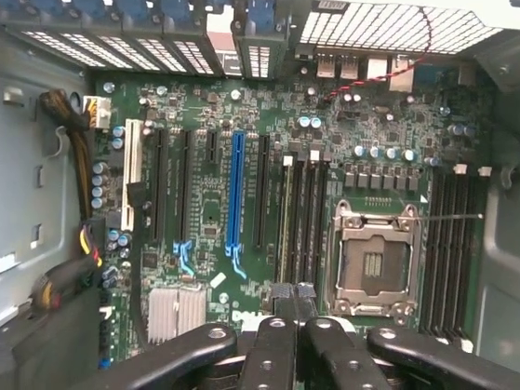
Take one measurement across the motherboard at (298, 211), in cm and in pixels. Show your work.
Physical size ~ 31.4 cm
Edge pixels: (99, 216), (479, 208)
Size in pixels = sqrt((479 - 99)**2 + (216 - 208)**2) = 380 px
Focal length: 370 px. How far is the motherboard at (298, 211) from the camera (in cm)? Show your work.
Depth = focal length * physical size / size in pixels = 370 * 31.4 / 380 = 30.6 cm
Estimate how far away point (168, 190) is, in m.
0.297
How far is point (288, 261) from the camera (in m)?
0.300
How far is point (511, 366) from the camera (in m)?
0.270
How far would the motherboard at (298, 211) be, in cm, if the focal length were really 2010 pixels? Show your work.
Depth = focal length * physical size / size in pixels = 2010 * 31.4 / 380 = 166.1 cm
